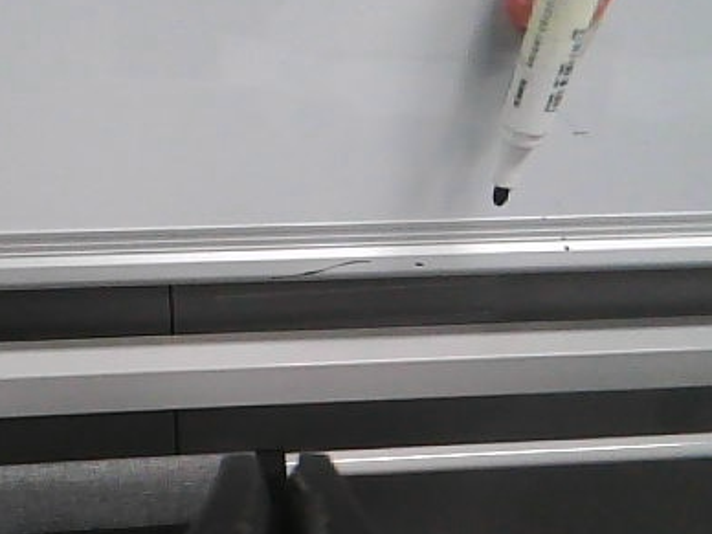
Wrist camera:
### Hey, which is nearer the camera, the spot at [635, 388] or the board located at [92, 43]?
The board located at [92, 43]

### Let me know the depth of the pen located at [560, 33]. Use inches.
9 inches

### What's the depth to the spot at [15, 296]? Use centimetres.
29 centimetres

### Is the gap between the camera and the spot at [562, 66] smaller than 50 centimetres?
Yep

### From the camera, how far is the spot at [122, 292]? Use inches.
12 inches

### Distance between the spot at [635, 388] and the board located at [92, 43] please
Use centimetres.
24 centimetres

